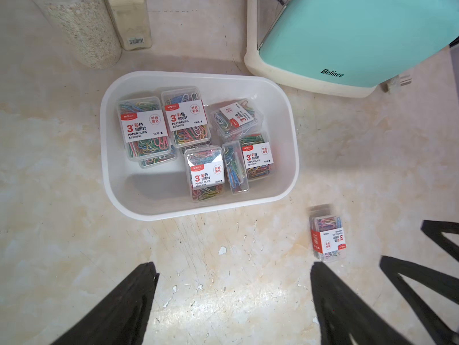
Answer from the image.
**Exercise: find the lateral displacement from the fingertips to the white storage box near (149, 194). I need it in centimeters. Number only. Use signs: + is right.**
-11.0

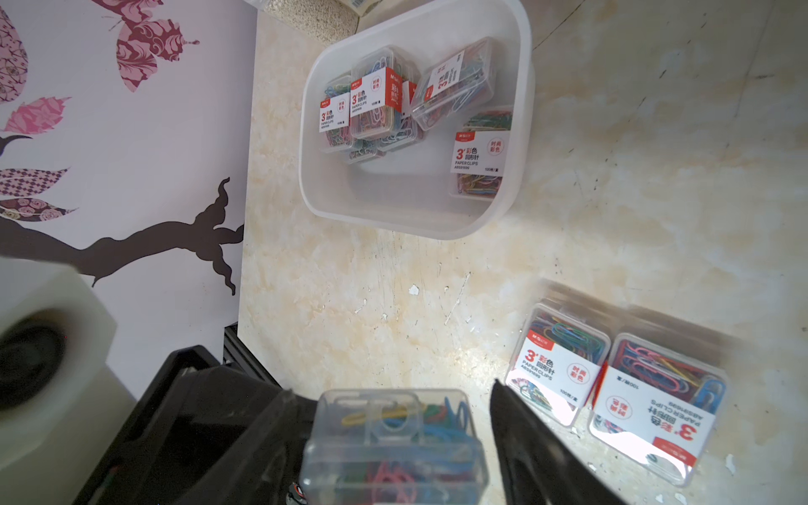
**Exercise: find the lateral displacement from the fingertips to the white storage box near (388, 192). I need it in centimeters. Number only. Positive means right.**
-1.0

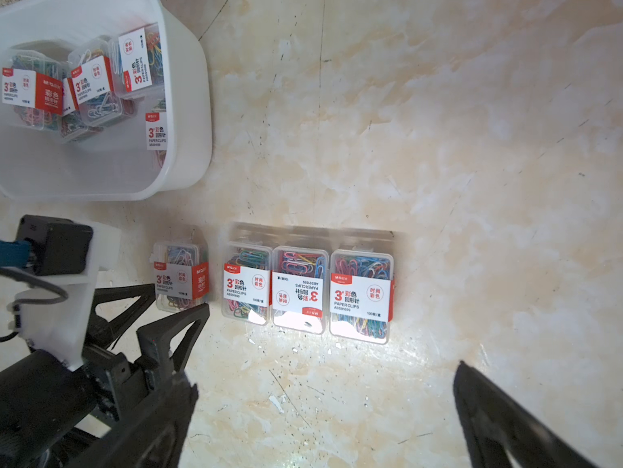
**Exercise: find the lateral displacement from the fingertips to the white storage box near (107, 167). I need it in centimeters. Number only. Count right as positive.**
-25.4

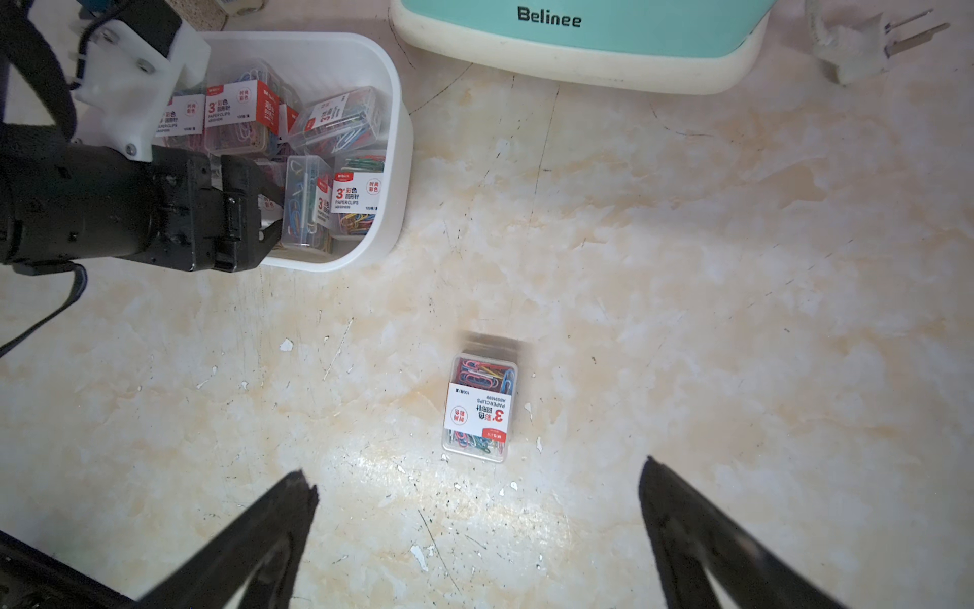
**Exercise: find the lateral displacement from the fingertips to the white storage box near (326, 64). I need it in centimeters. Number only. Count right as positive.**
-12.4

